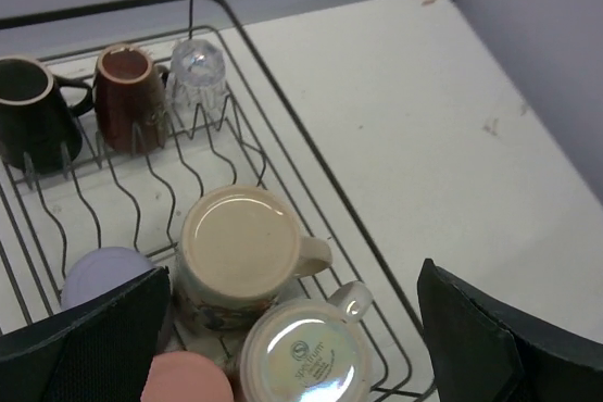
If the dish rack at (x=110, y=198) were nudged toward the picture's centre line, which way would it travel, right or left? right
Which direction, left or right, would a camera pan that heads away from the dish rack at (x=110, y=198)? right
